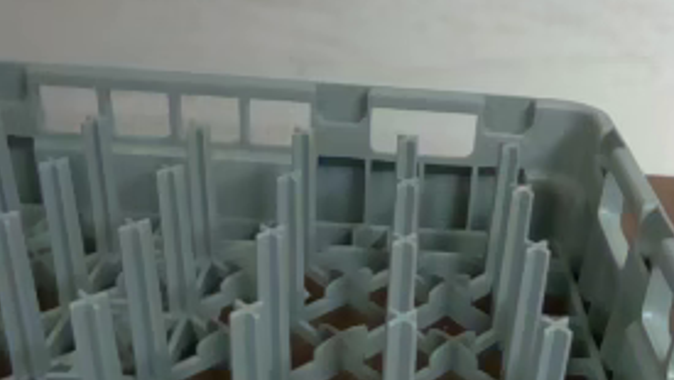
Which object lies further away from the lens, the spot at (x=599, y=126) or the spot at (x=317, y=204)? -> The spot at (x=317, y=204)
how far apart the spot at (x=484, y=288) and the spot at (x=180, y=192)
Measure in centimeters. A rough figure will do. Don't use digits. -> Seventeen centimetres
distance from camera to the spot at (x=425, y=317) (centimeters)? A rough figure will do. Don't use digits. -> Thirty-nine centimetres
does the camera sit more than 90 centimetres from the spot at (x=609, y=290) -> No
